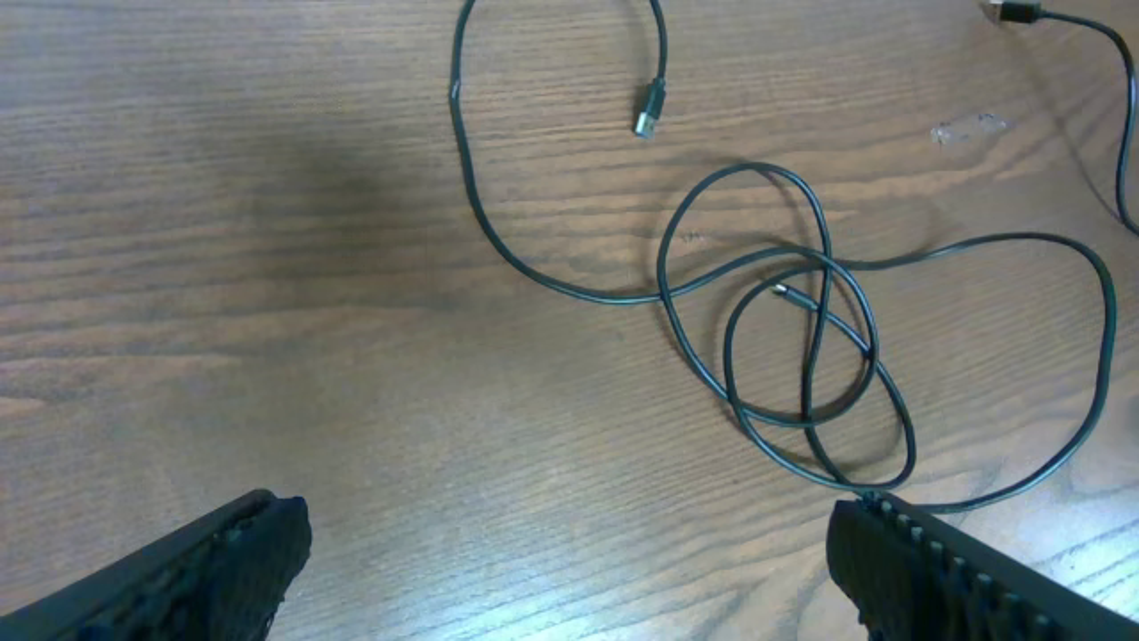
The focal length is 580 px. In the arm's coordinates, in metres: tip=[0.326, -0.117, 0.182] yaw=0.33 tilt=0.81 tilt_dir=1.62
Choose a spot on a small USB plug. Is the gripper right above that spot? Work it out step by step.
Small USB plug: pixel (654, 100)
Where the gripper would land: (455, 514)
Offset right in the image ≈ 0.100 m
Offset up in the image ≈ 0.239 m
Image right, in the arm's axes = (cos(yaw), sin(yaw)) = (cos(0.33), sin(0.33)) = (0.946, 0.324)
Image up, in the arm's axes = (-sin(yaw), cos(yaw)) = (-0.324, 0.946)
Move = offset right * image right + offset up * image up = 0.100 * (0.946, 0.324) + 0.239 * (-0.324, 0.946) = (0.017, 0.258) m
Target = tip + move = (0.326, -0.117) + (0.017, 0.258) = (0.343, 0.141) m
Distance to move = sqrt(0.017^2 + 0.258^2) = 0.259 m
Lined up (within 0.02 m)? 0.259 >= 0.02, so no
